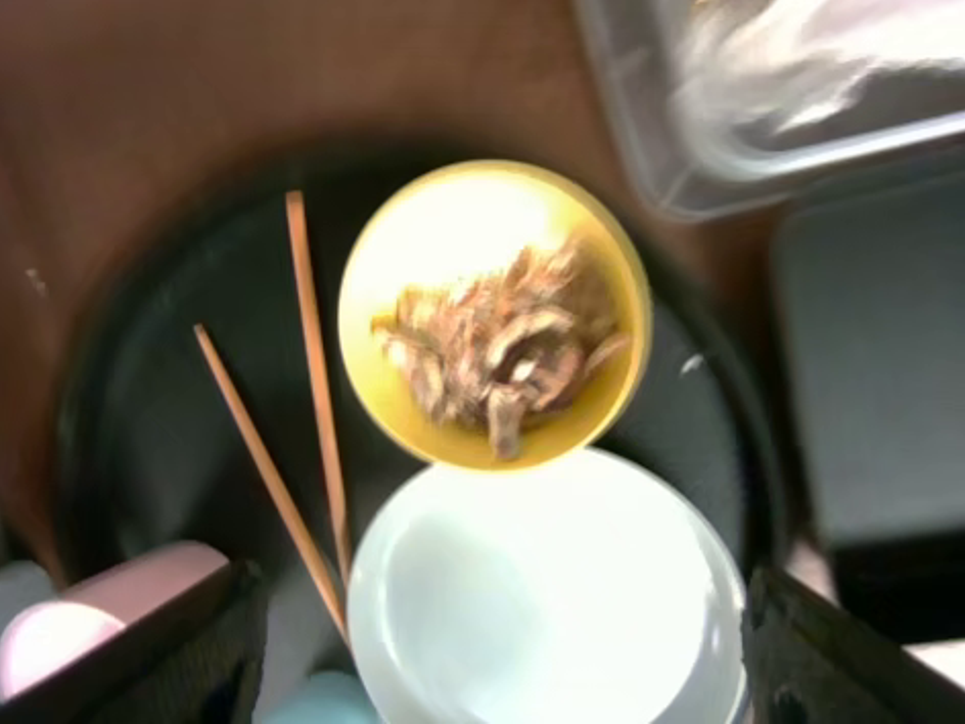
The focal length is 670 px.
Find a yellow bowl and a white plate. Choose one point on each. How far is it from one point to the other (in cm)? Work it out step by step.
Yellow bowl: pixel (487, 209), depth ≈ 26.2 cm
White plate: pixel (544, 594), depth ≈ 31.9 cm
Gap in the image plane ≈ 17.4 cm
Depth gap = 31.9 - 26.2 = 5.7 cm
Total distance = √(gap in the image plane² + depth gap²) = √(17.4² + 5.7²) = 18.3 cm
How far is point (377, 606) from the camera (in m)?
0.33
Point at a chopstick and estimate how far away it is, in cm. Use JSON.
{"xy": [295, 526], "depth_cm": 33.5}
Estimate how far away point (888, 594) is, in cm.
29.3
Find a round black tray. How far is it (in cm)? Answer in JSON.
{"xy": [160, 485], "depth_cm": 34.9}
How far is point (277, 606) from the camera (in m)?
0.35
